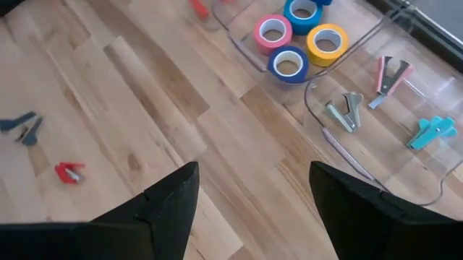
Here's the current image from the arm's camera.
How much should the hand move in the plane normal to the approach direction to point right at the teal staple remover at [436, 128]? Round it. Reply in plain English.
The alignment correction needed for the teal staple remover at [436, 128] in the tool frame is 25 cm to the right and 5 cm down.
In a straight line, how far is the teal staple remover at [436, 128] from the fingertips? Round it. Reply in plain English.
The fingertips are 32 cm from the teal staple remover at [436, 128].
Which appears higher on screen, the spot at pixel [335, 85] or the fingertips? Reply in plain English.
The spot at pixel [335, 85] is higher in the photo.
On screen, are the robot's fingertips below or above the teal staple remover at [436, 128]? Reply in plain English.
In the photo, the robot's fingertips are below the teal staple remover at [436, 128].
